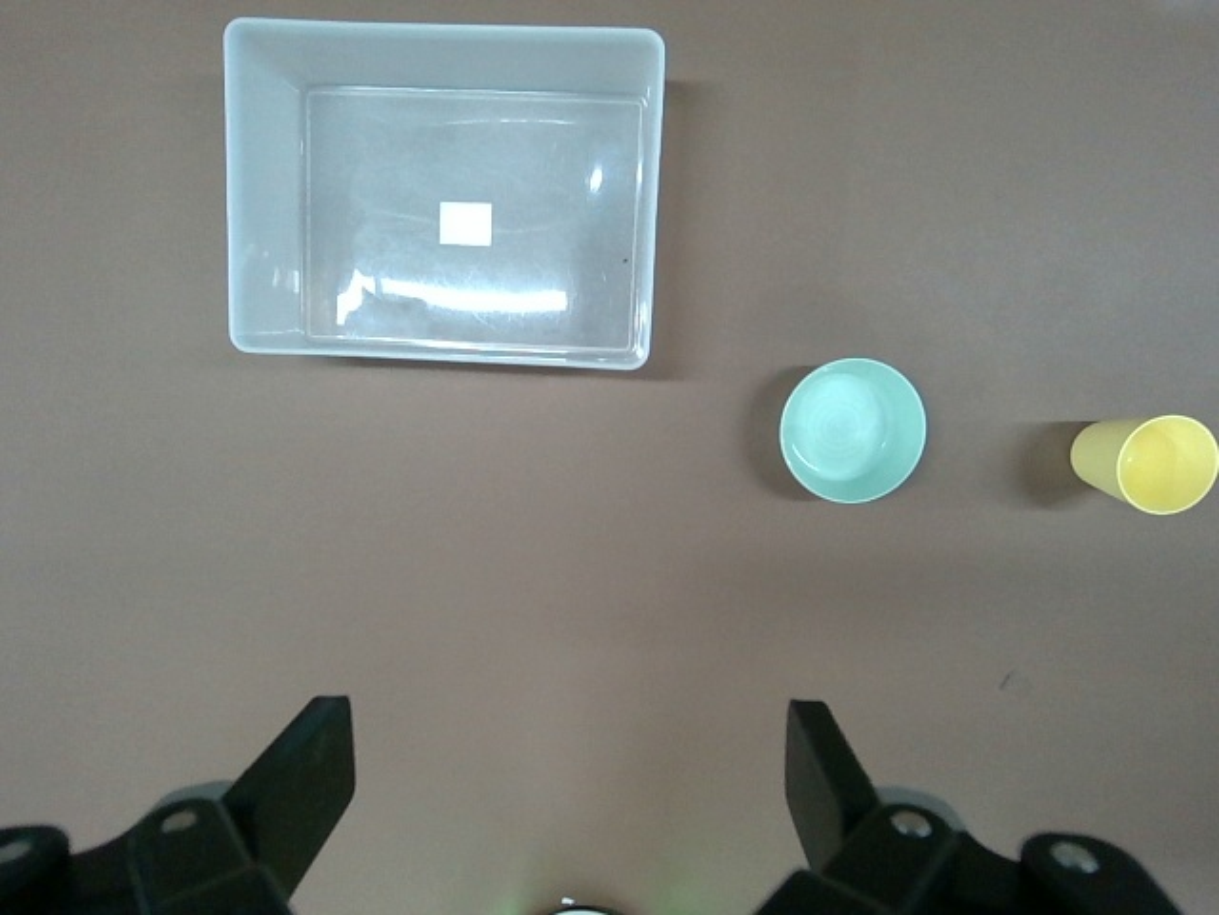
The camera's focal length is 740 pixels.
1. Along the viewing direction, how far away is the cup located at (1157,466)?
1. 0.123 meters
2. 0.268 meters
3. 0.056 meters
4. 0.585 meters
4
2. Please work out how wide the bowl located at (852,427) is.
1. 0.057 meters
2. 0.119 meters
2
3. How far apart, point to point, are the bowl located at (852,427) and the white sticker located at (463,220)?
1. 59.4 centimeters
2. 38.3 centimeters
2
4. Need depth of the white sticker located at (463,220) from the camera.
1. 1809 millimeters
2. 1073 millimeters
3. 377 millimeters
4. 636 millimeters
4
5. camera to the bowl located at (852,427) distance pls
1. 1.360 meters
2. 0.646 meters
2
